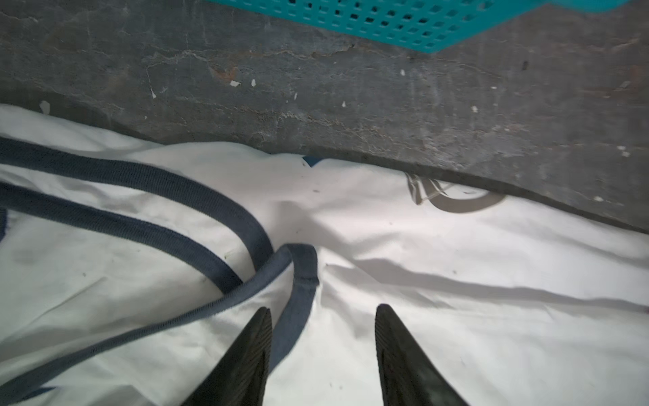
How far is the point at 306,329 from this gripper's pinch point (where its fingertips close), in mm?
94

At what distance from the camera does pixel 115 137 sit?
165 millimetres

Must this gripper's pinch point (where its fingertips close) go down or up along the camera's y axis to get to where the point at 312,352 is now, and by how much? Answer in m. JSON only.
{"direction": "down", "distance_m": 0.064}

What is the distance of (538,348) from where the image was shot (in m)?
0.203

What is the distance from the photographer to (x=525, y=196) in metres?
0.207

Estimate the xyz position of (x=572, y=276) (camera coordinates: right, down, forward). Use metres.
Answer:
(0.231, 0.070, 0.210)

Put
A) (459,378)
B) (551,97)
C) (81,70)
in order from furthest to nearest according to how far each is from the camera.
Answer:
1. (551,97)
2. (459,378)
3. (81,70)

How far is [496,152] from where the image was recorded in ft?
0.669

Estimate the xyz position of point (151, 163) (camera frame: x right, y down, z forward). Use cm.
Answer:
(-12.7, -2.2, 16.7)

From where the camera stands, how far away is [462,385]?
0.633 feet

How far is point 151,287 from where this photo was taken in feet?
0.543

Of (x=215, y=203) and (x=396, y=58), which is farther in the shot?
(x=396, y=58)

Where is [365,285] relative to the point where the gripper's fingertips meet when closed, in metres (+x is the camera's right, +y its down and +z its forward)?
(0.035, 0.017, 0.089)

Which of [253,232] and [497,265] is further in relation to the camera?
[497,265]

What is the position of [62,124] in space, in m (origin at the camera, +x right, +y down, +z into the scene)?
(-0.186, -0.047, 0.161)

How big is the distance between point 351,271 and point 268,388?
104 mm

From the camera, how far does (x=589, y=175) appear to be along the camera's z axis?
21.7cm

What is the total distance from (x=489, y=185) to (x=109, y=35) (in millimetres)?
324

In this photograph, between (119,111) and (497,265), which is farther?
(497,265)

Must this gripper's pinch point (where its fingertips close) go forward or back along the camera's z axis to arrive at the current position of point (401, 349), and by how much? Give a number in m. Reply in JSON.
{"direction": "back", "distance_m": 0.021}

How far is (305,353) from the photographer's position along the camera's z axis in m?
0.177

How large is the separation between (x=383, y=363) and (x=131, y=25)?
25.5 centimetres

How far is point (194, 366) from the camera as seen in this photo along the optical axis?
169mm

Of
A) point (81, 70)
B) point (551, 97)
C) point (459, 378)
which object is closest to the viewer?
point (81, 70)

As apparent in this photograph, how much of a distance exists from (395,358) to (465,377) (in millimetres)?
186

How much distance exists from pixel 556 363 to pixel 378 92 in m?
0.278

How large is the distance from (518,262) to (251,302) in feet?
0.763
